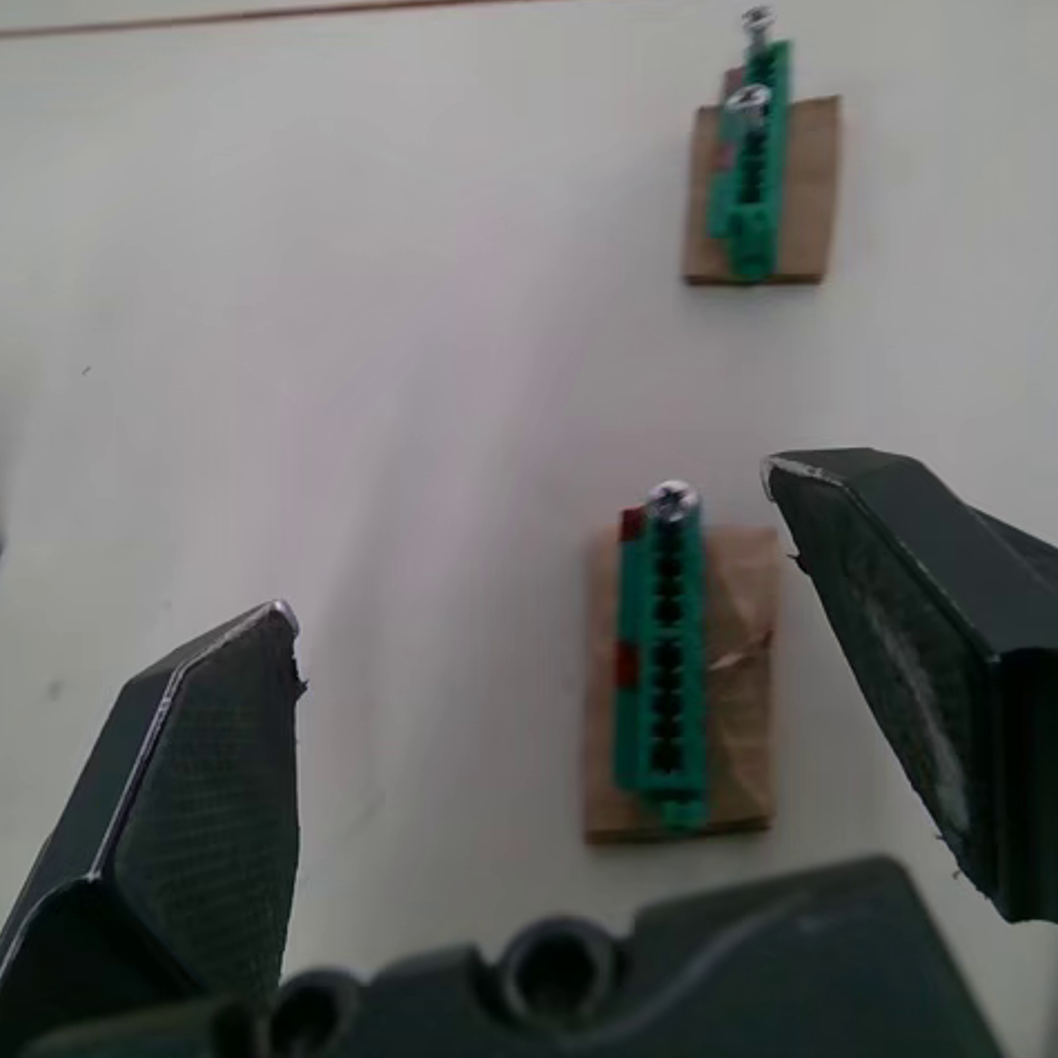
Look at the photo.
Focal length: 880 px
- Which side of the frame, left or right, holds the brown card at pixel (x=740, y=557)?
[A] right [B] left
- [A]
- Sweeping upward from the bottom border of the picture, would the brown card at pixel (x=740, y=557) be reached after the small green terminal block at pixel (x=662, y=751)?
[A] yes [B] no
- [A]
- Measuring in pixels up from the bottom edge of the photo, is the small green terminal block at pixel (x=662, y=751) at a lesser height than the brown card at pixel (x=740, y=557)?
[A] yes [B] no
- [A]
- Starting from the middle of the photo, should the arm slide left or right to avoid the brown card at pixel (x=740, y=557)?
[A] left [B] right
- [A]
